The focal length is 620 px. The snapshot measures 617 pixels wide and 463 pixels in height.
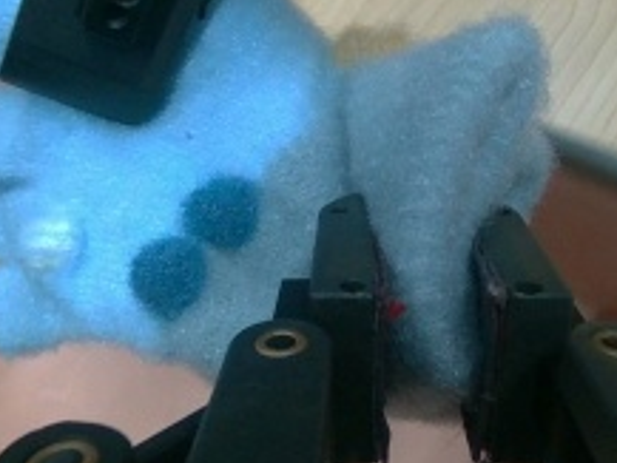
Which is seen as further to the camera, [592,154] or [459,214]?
[592,154]

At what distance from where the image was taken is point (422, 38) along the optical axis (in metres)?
0.287

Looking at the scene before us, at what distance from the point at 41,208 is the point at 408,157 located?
65mm

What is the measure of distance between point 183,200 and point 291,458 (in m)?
0.050

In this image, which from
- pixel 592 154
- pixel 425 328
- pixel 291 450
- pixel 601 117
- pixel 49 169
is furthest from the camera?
pixel 601 117

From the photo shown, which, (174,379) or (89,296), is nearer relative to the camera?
(89,296)

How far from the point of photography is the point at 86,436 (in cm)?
6.4

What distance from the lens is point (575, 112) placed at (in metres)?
0.242

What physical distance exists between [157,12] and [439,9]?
226 millimetres

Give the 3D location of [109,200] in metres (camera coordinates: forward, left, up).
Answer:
(0.096, 0.030, 0.005)

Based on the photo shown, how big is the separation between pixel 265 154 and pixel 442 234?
0.030 m

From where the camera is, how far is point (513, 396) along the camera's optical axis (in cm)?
7.6

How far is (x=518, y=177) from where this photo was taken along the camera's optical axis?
0.095m

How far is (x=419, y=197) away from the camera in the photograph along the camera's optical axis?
0.086m

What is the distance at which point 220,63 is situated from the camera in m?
0.094

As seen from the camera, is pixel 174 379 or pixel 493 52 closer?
pixel 493 52

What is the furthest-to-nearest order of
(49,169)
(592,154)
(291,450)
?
(592,154)
(49,169)
(291,450)

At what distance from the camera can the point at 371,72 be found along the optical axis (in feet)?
0.330

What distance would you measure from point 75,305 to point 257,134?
0.044 m

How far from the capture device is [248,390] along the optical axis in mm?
64

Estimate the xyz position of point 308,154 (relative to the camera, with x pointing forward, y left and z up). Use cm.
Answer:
(9.6, 0.0, 1.2)

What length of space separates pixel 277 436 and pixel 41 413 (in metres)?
0.247

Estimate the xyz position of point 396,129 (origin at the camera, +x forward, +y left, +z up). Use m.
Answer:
(0.094, -0.014, 0.016)
